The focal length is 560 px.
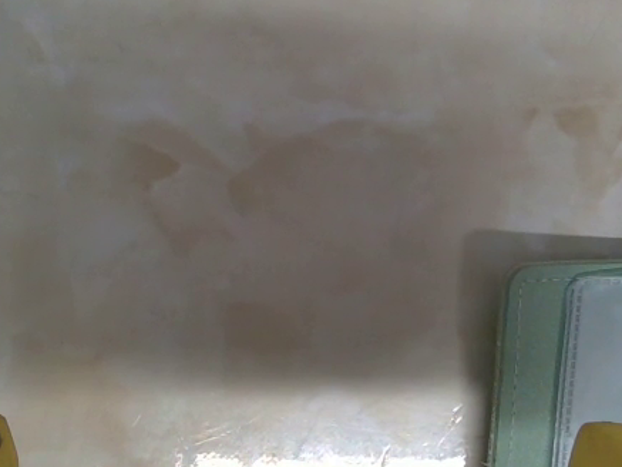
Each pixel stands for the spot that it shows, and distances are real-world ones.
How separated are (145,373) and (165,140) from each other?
0.173ft

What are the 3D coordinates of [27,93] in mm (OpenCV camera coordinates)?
(-61, -30, 118)

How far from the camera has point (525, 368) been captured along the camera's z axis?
4.96 inches

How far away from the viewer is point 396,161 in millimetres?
126

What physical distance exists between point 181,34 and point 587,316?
0.11 m

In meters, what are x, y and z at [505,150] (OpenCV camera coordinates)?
(0.044, -0.019, 0.129)

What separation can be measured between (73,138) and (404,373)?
3.59 inches

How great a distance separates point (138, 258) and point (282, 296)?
1.31 inches

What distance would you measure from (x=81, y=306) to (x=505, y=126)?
0.10 metres

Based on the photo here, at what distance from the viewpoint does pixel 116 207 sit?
121mm

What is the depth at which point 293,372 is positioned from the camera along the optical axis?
0.421ft

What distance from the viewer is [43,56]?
11.7 cm

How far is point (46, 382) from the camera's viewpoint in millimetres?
123

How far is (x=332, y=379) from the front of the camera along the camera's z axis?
12.9 centimetres

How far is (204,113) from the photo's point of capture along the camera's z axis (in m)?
0.12

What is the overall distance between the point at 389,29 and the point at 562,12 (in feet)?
0.13

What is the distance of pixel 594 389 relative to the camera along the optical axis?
0.13 meters

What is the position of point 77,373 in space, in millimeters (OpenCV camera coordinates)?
(-53, 32, 124)
